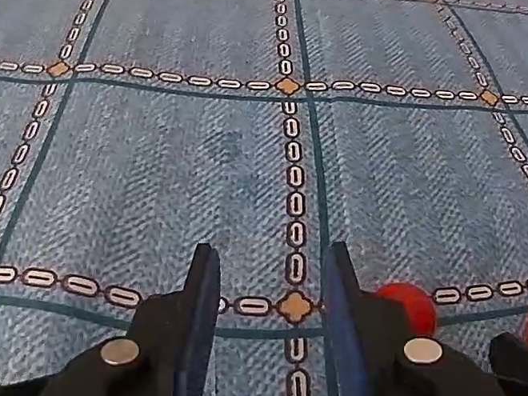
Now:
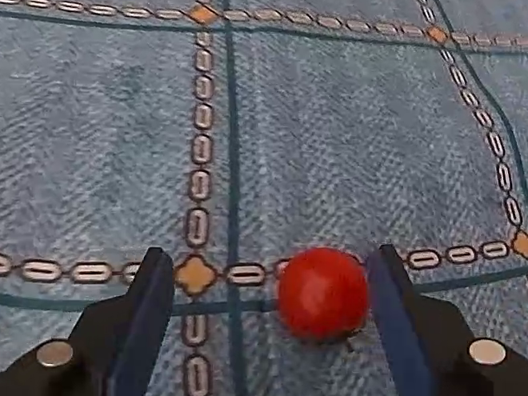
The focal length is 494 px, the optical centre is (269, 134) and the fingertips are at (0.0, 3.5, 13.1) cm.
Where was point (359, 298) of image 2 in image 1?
[428, 323]
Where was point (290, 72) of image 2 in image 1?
[365, 137]
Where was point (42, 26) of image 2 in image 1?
[148, 95]
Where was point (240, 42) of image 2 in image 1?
[321, 111]
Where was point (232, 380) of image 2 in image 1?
[326, 389]
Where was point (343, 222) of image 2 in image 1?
[413, 262]
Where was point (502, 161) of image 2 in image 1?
out of view
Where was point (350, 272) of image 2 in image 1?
[420, 303]
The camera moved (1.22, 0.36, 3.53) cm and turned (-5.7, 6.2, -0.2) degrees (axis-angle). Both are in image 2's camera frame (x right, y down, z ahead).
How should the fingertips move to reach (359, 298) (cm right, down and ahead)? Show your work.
In image 1: (428, 323)
Lens distortion: too large to triangulate
Depth ~ 12.8 cm
Right of the camera ~ 2.5 cm
Down from the camera ~ 4.5 cm
From the fingertips = (right, down, depth) - fingertips = (2.5, 4.5, 12.8) - (0.0, 3.5, 13.1) = (2.5, 1.0, -0.3) cm
Between the fingers? maybe
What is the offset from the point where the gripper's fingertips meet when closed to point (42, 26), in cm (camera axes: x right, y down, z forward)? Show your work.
In image 1: (148, 95)
Lens distortion: too large to triangulate
Depth ~ 19.2 cm
Right of the camera ~ -9.7 cm
Down from the camera ~ -4.6 cm
From the fingertips = (right, down, depth) - fingertips = (-9.7, -4.6, 19.2) - (0.0, 3.5, 13.1) = (-9.7, -8.1, 6.1) cm
Between the fingers? no
